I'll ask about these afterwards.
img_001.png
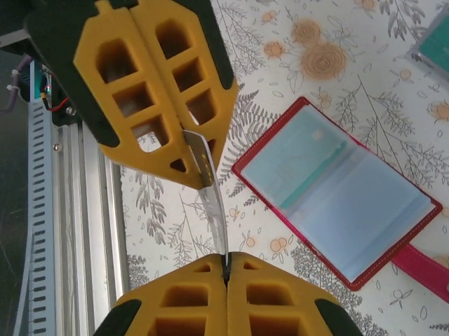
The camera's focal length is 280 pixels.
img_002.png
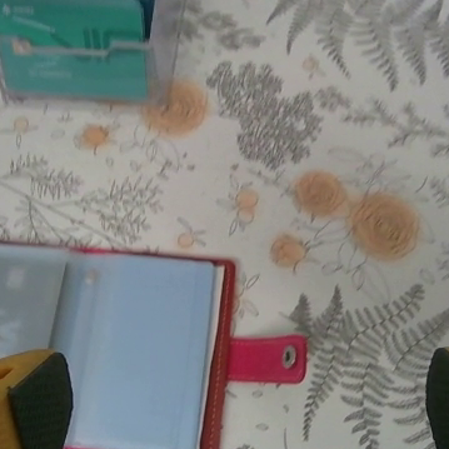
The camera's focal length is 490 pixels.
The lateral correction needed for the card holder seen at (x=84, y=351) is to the left.
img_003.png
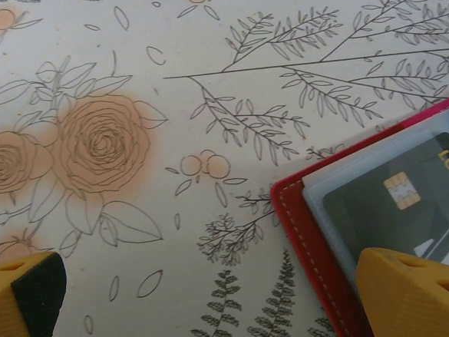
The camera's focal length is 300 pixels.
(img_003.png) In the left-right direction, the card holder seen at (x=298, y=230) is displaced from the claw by 3.1 centimeters to the right.
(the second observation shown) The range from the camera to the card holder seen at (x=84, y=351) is 25.4 centimeters.
